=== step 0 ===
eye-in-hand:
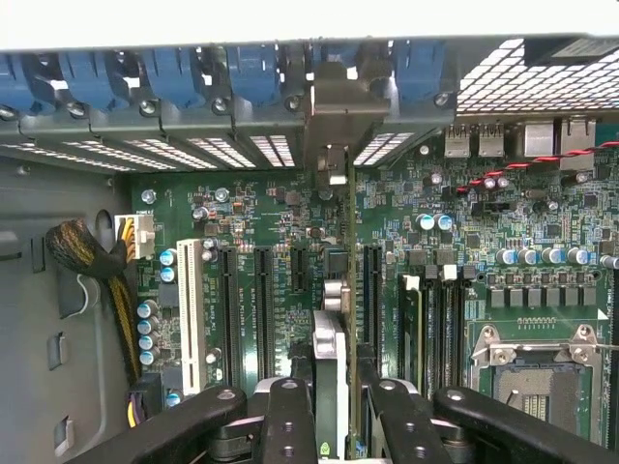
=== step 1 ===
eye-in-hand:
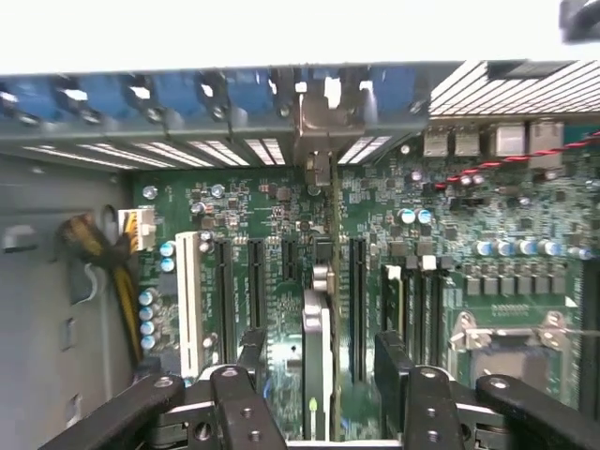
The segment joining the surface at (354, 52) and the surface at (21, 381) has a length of 16.8 cm.
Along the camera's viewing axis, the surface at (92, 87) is 10.2 cm out.
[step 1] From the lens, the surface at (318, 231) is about 22.6 cm away.
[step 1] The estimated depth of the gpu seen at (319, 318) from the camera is 16.1 cm.
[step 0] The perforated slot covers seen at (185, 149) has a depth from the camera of 14.0 cm.
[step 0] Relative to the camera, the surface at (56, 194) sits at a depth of 16.3 cm.
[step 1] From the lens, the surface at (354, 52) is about 7.3 cm away.
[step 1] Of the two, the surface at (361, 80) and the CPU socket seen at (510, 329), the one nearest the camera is the surface at (361, 80).
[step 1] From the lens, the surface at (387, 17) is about 7.3 cm away.
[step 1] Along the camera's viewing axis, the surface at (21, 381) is 14.3 cm out.
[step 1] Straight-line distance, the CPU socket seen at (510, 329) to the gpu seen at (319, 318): 13.8 cm.
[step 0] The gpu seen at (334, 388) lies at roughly 13.4 cm from the camera.
